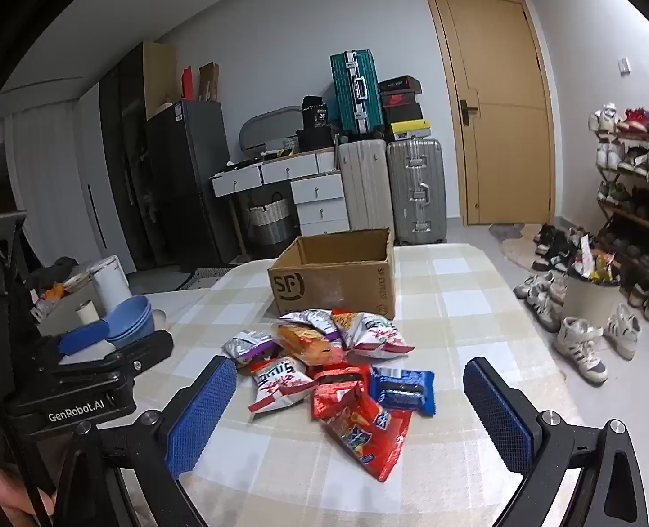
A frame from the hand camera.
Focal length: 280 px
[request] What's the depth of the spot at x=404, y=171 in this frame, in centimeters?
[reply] I'd estimate 209.5 cm.
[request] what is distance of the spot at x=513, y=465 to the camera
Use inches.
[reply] The depth is 2.0 in.
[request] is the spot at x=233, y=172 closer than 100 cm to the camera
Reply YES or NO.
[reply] NO
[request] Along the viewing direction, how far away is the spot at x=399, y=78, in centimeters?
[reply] Looks like 203.9 cm.
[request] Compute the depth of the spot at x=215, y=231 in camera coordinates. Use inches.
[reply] Maybe 92.4 in.
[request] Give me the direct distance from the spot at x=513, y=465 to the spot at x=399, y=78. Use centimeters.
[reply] Straight line: 272.7 cm.
